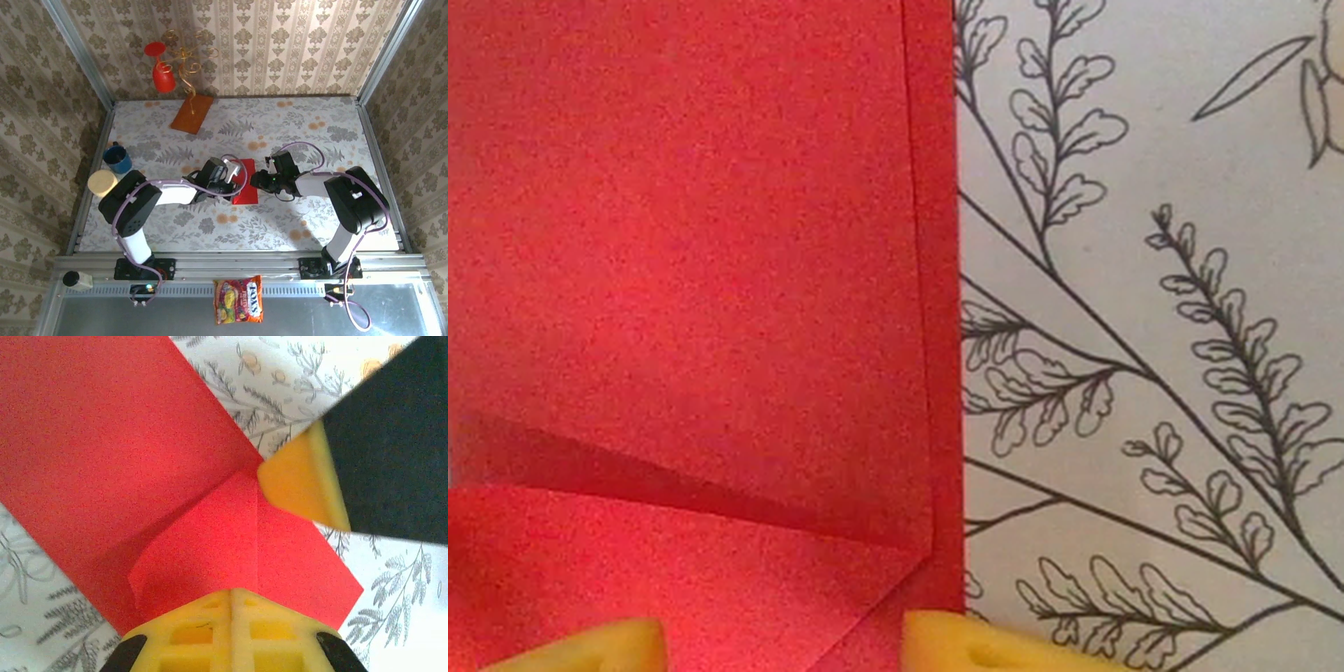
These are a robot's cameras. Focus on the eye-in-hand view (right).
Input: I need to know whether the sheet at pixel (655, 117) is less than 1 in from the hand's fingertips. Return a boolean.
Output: false
